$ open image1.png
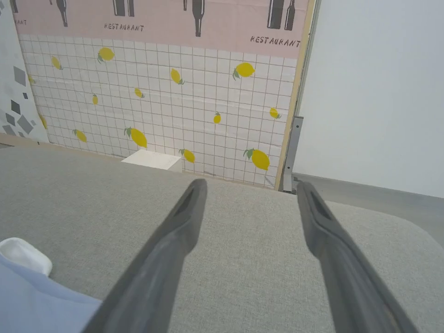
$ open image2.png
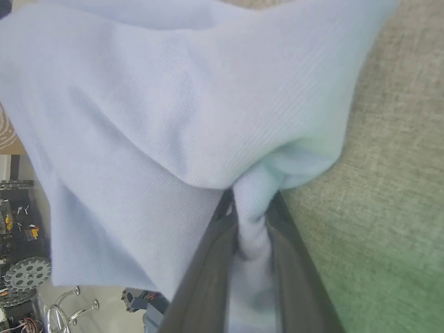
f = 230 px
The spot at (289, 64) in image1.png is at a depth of 80.2 centimetres.
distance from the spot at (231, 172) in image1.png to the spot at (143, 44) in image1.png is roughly 64.0 centimetres
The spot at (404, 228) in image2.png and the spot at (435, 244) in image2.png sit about 1.0 centimetres from each other.
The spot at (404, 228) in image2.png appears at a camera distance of 6.7 centimetres.
